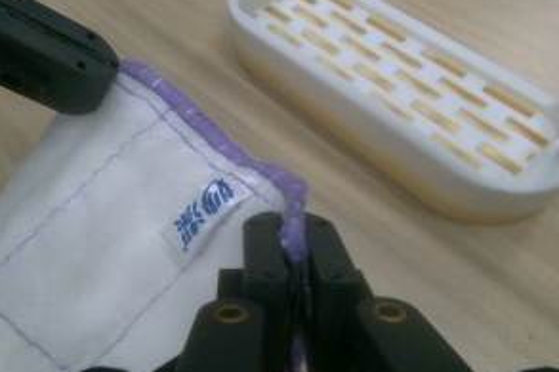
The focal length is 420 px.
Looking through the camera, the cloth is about 124 mm away.
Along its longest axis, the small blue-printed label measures 24 mm.
